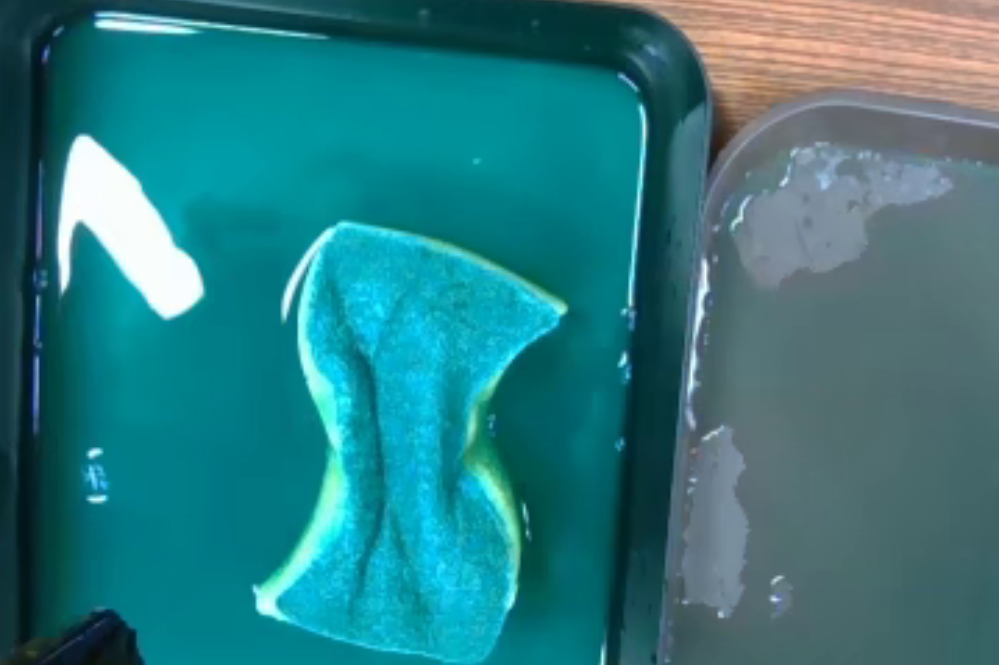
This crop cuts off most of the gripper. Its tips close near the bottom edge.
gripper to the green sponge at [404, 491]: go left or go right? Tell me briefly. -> Left, judging by the image.
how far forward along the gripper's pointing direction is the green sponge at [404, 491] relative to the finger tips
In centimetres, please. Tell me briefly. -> The green sponge at [404, 491]: 13.1 centimetres.
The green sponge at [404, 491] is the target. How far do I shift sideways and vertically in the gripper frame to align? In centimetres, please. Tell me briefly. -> It's 5.0 centimetres to the left and 7.2 centimetres down.
